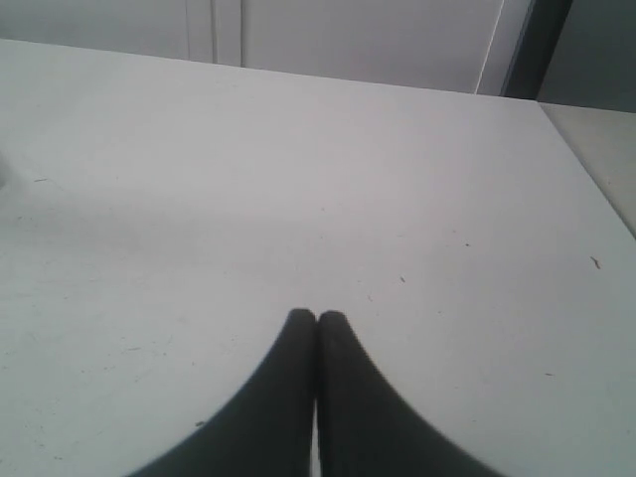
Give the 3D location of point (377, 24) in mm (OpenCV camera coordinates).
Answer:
(111, -356, 904)

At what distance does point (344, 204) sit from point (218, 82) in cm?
30.2

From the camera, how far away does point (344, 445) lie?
2.57 inches

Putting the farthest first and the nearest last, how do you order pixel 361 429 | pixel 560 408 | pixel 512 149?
pixel 512 149 > pixel 560 408 > pixel 361 429

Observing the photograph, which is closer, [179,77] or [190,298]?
[190,298]

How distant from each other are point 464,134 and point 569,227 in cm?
18.4

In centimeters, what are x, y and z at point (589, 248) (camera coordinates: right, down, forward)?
(23.9, 2.7, 43.2)

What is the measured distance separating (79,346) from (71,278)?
2.48 inches

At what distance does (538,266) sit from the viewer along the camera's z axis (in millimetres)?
405

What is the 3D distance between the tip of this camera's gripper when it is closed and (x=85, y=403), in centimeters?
21.3

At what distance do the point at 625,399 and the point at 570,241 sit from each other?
6.34 inches

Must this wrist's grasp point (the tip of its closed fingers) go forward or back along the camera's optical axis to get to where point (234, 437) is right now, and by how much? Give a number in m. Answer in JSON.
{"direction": "back", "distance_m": 0.054}

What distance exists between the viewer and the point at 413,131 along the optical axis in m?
0.585

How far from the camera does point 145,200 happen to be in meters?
0.431

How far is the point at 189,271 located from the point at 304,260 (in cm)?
8.8

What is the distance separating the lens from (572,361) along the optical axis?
1.083ft

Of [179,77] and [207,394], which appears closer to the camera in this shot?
[207,394]

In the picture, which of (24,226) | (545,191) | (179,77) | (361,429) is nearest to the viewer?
(361,429)

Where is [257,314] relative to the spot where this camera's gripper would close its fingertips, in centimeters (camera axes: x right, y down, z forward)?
(-4.0, 3.4, 21.7)

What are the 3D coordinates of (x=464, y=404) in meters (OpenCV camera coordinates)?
(0.089, 0.112, 0.296)

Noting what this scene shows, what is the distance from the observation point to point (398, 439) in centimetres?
6.8

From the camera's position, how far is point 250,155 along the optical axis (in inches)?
19.98

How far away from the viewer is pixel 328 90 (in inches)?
26.04

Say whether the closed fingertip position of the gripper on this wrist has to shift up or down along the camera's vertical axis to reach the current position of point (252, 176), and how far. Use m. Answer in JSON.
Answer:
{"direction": "up", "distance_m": 0.073}

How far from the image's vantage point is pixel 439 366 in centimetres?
31.7

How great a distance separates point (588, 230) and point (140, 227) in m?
0.397
